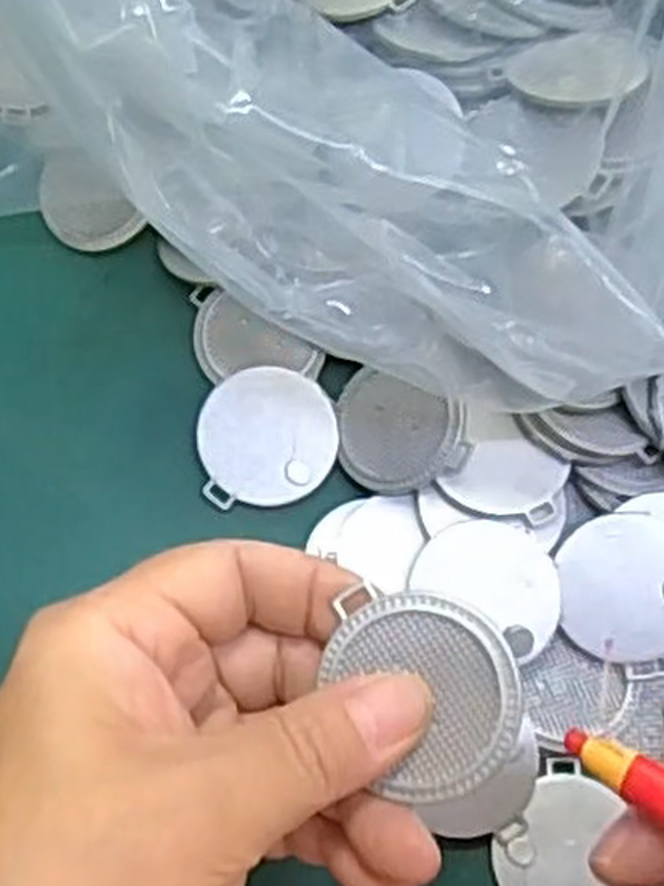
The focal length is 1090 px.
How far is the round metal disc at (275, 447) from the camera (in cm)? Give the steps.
Edge pixels: (266, 366), (266, 508)
Physical span ≈ 4.2 cm
Span in pixels = 508 − 366 = 142 px
Depth = focal length × physical span ÷ span in pixels = 1090 × 4.2 ÷ 142 = 32.2 cm
